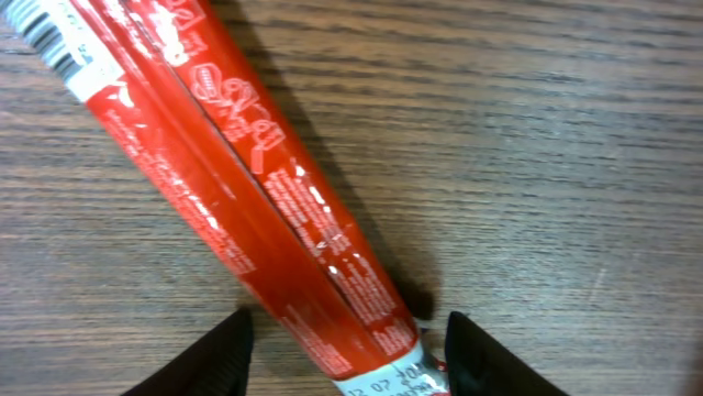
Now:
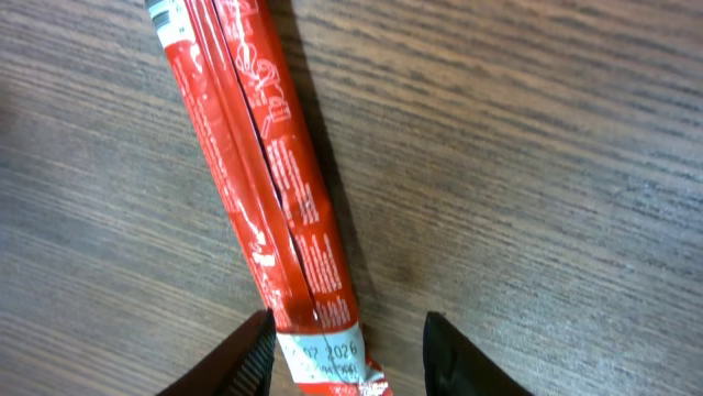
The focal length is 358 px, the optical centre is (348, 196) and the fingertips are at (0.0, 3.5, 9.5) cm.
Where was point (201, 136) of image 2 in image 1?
[176, 199]
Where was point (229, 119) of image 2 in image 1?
[205, 165]
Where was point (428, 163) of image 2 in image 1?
[444, 156]
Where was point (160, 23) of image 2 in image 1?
[67, 71]
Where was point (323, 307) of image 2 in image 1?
[382, 335]
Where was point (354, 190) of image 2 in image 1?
[369, 208]
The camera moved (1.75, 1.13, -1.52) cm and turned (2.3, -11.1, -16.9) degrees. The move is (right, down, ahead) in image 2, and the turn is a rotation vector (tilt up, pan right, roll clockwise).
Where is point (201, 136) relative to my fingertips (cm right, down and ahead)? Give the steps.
Same point in image 1: (176, 199)
Lens distortion: small
With the camera's turn undone = (176, 199) rotated by (-2.3, 11.1, 16.9) degrees = (258, 176)
Parallax in x = 258 - 201 = 57 px
Pixels from centre = 258 - 348 = -90 px
Depth = (focal length · move right - pixels from centre · move ahead) / parallax = (358 · 1.75 - (-90) · (-1.52)) / 57 = (626.5 - 136.8) / 57 = 489.7 / 57 = 8.6 cm
Right of the camera = (x - centre x) · depth / focal length = (201 - 348) · 8.6 / 358 = -3.5 cm
Down from the camera = (y - centre y) · depth / focal length = (136 - 196) · 8.6 / 358 = -1.4 cm
Offset = (right, down, depth) - fingertips = (-3.5, -1.4, 8.6) - (0.0, 3.5, 9.5) = (-3.5, -4.9, -0.9) cm
Between the fingers? no
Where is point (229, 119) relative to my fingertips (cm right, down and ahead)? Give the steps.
Same point in image 1: (205, 165)
Lens distortion: small
With the camera's turn undone = (205, 165) rotated by (-2.3, 11.1, 16.9) degrees = (292, 152)
Parallax in x = 292 - 229 = 63 px
Pixels from centre = 292 - 348 = -56 px
Depth = (focal length · move right - pixels from centre · move ahead) / parallax = (358 · 1.75 - (-56) · (-1.52)) / 63 = (626.5 - 85.12) / 63 = 541.38 / 63 = 8.6 cm
Right of the camera = (x - centre x) · depth / focal length = (229 - 348) · 8.6 / 358 = -2.9 cm
Down from the camera = (y - centre y) · depth / focal length = (119 - 196) · 8.6 / 358 = -1.8 cm
Offset = (right, down, depth) - fingertips = (-2.9, -1.8, 8.6) - (0.0, 3.5, 9.5) = (-2.9, -5.3, -0.9) cm
Between the fingers? no
